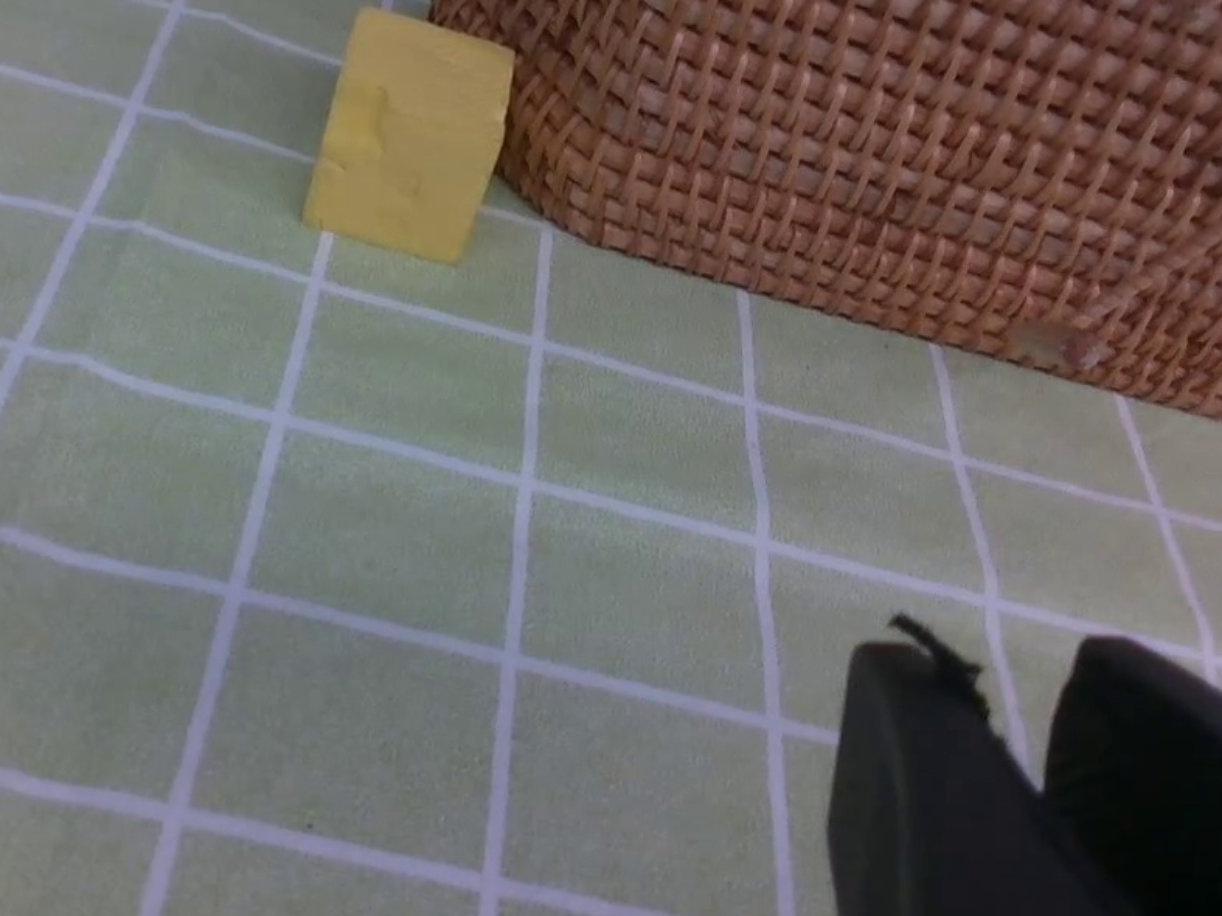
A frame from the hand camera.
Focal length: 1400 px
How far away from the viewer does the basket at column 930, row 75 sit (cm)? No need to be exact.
27 centimeters
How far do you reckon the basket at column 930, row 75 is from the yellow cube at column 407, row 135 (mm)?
102 millimeters
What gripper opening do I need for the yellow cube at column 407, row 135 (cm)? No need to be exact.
3 centimeters
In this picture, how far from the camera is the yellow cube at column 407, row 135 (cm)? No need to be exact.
27 centimeters
